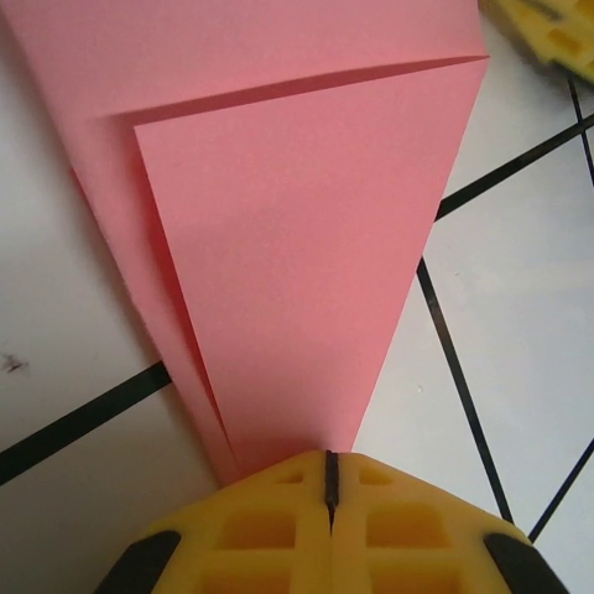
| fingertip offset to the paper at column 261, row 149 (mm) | 13 to the left; 58 up; 20 forward |
